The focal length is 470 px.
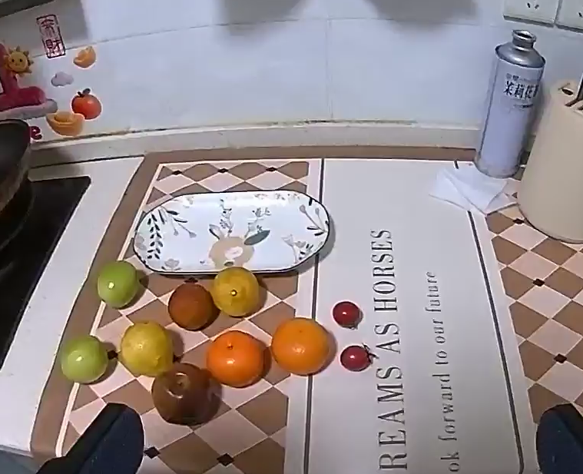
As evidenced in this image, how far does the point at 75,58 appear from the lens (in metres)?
0.724

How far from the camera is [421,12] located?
639 millimetres

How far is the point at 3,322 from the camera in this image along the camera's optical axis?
0.594 m

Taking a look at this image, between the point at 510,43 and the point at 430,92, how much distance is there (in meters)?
0.163

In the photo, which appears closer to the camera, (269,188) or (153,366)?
(153,366)

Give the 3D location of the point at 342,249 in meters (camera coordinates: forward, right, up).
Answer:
(0.645, 0.070, -0.017)

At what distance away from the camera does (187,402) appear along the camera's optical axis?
1.474 ft

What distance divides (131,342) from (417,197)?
0.462 meters

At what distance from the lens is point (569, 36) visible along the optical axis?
61.5 cm

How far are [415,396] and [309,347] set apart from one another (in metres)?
0.127

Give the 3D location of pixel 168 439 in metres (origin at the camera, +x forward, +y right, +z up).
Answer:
(0.468, -0.137, -0.214)

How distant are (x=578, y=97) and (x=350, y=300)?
41.7 cm

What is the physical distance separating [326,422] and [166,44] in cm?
60.7

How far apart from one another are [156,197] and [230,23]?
0.990 ft

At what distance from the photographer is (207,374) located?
1.712ft

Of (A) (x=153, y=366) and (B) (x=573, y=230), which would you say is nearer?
(A) (x=153, y=366)

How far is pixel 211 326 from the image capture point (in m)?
0.569

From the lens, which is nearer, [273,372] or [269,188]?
[273,372]

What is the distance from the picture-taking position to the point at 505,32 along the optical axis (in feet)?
2.094

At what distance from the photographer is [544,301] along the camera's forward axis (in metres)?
0.550

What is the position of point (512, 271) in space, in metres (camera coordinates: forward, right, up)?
(0.591, 0.298, -0.044)
